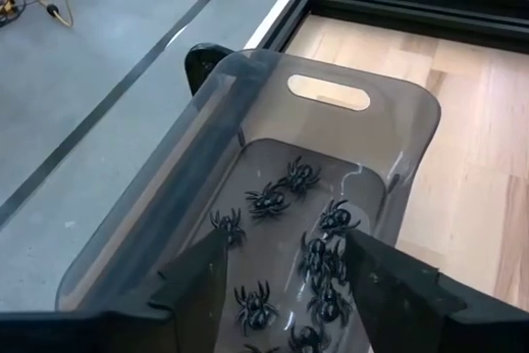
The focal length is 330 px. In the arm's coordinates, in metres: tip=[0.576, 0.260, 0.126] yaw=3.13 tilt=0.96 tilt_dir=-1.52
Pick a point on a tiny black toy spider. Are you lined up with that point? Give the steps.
Tiny black toy spider: at (258, 310)
Where the gripper would land, going straight down: (293, 324)
Offset right in the image ≈ -0.021 m
Offset up in the image ≈ 0.009 m
Image right, in the arm's axes = (cos(yaw), sin(yaw)) = (cos(3.13), sin(3.13)) = (-1.000, 0.012)
Image up, in the arm's axes = (-sin(yaw), cos(yaw)) = (-0.012, -1.000)
Move = offset right × image right + offset up × image up = -0.021 × (-1.000, 0.012) + 0.009 × (-0.012, -1.000) = (0.021, -0.009) m
Goal = tip + move = (0.576, 0.260) + (0.021, -0.009) = (0.597, 0.251) m
Distance to move = √(0.021² + (-0.009)²) = 0.023 m
Lined up (within 0.02 m)? 0.023 ≥ 0.02, so no
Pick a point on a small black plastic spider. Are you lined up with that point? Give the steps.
Small black plastic spider: at (334, 224)
Where the gripper would land, going straight down: (293, 324)
Offset right in the image ≈ 0.034 m
Offset up in the image ≈ 0.065 m
Image right, in the arm's axes = (cos(yaw), sin(yaw)) = (cos(3.13), sin(3.13)) = (-1.000, 0.012)
Image up, in the arm's axes = (-sin(yaw), cos(yaw)) = (-0.012, -1.000)
Move = offset right × image right + offset up × image up = 0.034 × (-1.000, 0.012) + 0.065 × (-0.012, -1.000) = (-0.035, -0.065) m
Goal = tip + move = (0.576, 0.260) + (-0.035, -0.065) = (0.541, 0.195) m
Distance to move = √((-0.035)² + (-0.065)²) = 0.074 m
Lined up (within 0.02 m)? 0.074 ≥ 0.02, so no
